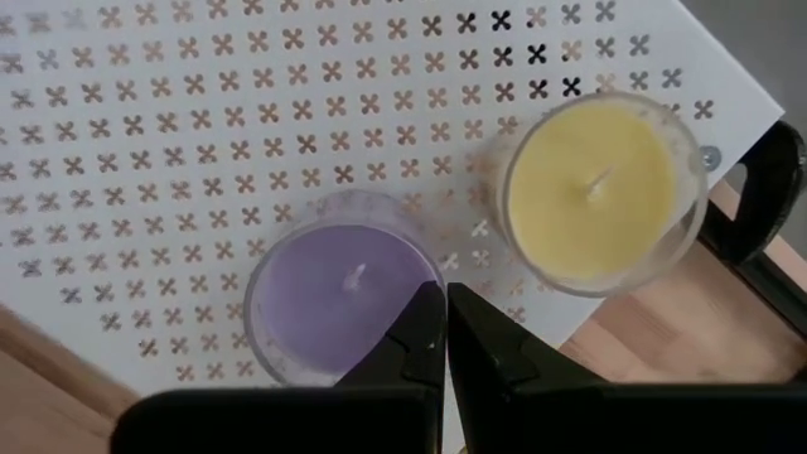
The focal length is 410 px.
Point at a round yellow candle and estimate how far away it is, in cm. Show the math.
Position in the image: (593, 182)
Endpoints: (590, 102), (590, 278)
Size in pixels = 278 - 102 = 176 px
True size: about 4.4 cm
Depth = focal length * true size / size in pixels = 410 * 4.4 / 176 = 10.3 cm
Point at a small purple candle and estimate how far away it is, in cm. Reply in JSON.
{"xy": [341, 276], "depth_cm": 11.3}
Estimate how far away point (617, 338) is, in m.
0.324
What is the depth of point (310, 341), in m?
0.113
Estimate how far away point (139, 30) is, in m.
0.123
